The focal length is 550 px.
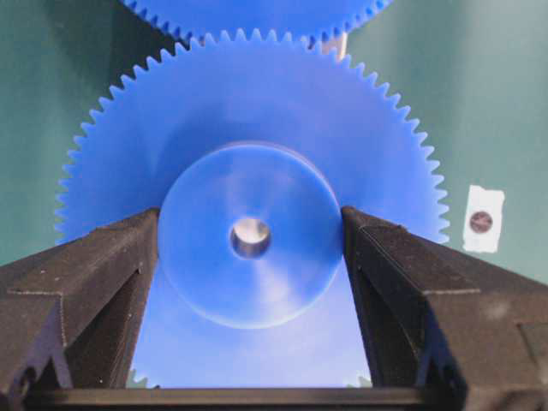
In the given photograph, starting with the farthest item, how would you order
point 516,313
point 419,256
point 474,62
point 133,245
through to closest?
point 474,62 > point 133,245 > point 419,256 > point 516,313

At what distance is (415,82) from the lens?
0.767ft

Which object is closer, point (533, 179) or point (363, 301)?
point (363, 301)

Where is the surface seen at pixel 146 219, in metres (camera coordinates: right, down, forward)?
(-0.032, 0.005, 0.150)

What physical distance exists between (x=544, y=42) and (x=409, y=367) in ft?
0.557

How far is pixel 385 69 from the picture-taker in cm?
23.3

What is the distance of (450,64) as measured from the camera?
0.231 metres

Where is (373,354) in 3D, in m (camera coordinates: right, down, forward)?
(0.027, 0.038, 0.134)

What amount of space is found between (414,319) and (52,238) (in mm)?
200

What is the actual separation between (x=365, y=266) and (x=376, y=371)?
0.084 ft

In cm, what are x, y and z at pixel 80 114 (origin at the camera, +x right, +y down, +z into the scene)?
(-8.1, -3.9, 24.1)

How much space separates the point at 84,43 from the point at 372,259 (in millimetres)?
167

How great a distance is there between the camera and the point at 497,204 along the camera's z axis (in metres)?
0.247

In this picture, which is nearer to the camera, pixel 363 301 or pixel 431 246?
pixel 431 246

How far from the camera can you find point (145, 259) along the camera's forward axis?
150mm

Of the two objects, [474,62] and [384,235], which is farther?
[474,62]

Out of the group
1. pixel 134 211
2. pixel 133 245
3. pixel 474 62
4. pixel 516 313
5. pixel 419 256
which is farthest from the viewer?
pixel 474 62

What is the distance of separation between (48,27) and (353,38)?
130 millimetres

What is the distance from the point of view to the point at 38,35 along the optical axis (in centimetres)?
23.3

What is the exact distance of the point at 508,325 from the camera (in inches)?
3.50

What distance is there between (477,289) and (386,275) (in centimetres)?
2.6

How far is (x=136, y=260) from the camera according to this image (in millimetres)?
142

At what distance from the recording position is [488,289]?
0.320 feet
